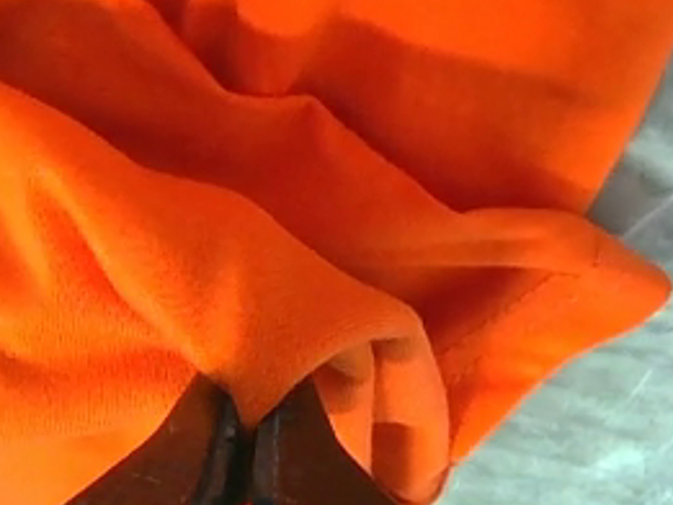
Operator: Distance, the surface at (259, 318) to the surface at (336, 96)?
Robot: 0.06 meters
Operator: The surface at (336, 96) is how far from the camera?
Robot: 0.17 meters
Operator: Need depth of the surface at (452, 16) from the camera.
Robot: 0.16 meters
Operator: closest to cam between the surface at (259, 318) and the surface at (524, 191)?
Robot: the surface at (259, 318)
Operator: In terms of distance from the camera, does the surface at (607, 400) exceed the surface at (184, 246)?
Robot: yes
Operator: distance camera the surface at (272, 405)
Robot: 0.12 meters
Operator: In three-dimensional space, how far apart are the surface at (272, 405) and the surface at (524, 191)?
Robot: 0.08 meters
